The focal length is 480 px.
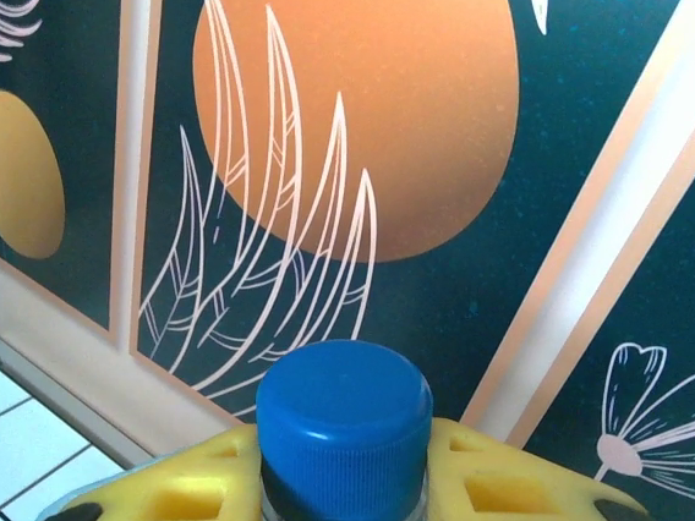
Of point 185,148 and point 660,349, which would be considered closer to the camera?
point 660,349

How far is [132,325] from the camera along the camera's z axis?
477mm

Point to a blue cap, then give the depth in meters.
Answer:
(344, 444), 0.068 meters

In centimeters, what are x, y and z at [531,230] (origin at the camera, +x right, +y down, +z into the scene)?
(10.4, -1.7, 27.7)

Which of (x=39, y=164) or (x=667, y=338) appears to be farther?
(x=39, y=164)

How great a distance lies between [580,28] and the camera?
238 millimetres

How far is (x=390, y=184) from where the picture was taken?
0.31 m

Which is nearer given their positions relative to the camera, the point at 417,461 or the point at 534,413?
the point at 417,461

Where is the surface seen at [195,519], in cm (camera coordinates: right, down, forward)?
(-2.3, 3.9, 7.0)

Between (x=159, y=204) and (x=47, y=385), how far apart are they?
317 millimetres

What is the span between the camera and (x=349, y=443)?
68 mm

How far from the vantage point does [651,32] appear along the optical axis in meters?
0.23

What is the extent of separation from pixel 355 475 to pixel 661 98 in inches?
9.59

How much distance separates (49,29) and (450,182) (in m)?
0.37

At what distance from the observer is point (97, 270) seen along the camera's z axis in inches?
18.80

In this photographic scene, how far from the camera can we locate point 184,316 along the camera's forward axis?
1.435 ft

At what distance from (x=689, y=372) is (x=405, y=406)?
0.846 ft

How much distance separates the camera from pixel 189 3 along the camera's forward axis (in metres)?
0.33
